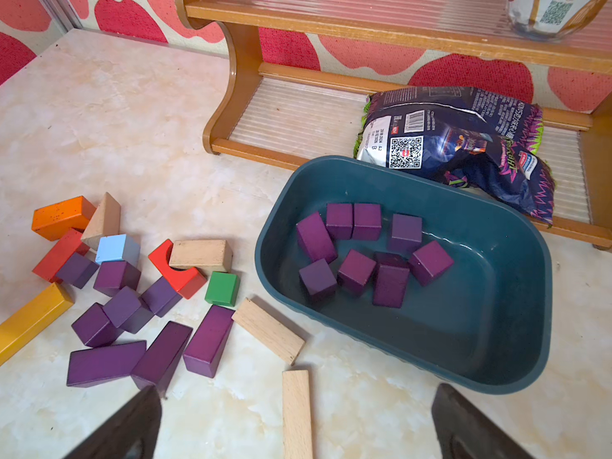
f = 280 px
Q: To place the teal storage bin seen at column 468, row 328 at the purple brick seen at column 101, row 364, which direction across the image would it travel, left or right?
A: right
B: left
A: B
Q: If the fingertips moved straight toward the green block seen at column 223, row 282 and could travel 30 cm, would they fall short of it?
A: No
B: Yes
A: A
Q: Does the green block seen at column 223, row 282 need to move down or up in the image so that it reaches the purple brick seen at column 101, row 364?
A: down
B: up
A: A
